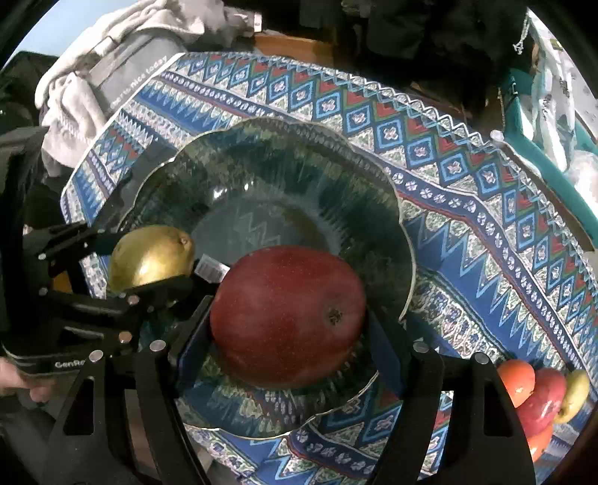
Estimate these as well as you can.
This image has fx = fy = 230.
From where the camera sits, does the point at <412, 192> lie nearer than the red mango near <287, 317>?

no

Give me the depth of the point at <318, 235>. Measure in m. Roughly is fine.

The depth is 0.18 m.

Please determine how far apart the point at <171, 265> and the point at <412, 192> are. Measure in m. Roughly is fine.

That's roughly 0.19 m.

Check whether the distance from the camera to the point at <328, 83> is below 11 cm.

no

